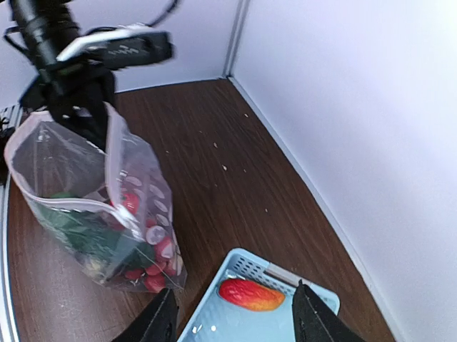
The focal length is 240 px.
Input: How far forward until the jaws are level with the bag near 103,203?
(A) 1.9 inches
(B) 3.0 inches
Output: (B) 3.0 inches
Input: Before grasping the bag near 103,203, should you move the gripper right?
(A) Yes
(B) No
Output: (B) No
